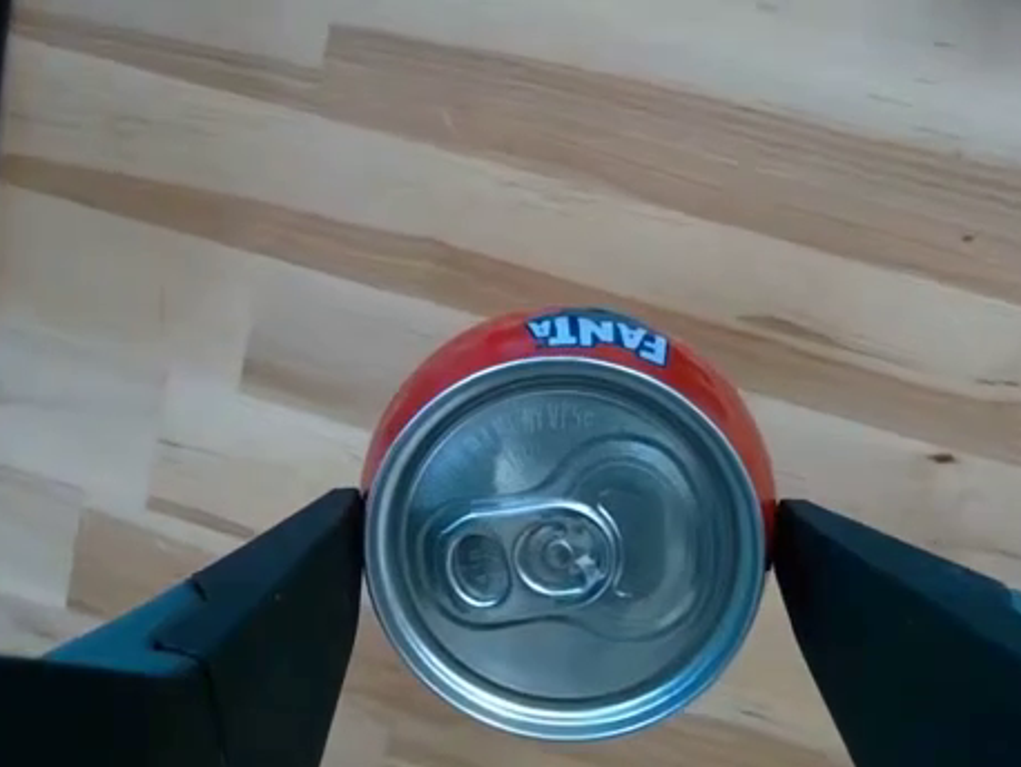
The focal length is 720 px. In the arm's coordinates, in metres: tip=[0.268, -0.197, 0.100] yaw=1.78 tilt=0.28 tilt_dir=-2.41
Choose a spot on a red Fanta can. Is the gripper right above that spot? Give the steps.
Red Fanta can: at (567, 560)
Spot straight below the gripper: (587, 525)
Gap right in the picture ≈ -0.002 m
Gap up in the picture ≈ -0.002 m
Picture right, in the arm's axes = (cos(yaw), sin(yaw)) = (cos(1.78), sin(1.78)) = (-0.208, 0.978)
Picture up, in the arm's axes = (-sin(yaw), cos(yaw)) = (-0.978, -0.208)
Move = gap right · picture right + gap up · picture up = -0.002 · (-0.208, 0.978) + (-0.002) · (-0.978, -0.208) = (0.002, -0.002) m
Goal = tip + move = (0.268, -0.197) + (0.002, -0.002) = (0.270, -0.199) m
Distance to move = √(0.002² + (-0.002)²) = 0.003 m
Lined up (within 0.02 m)? 0.003 < 0.02, so yes
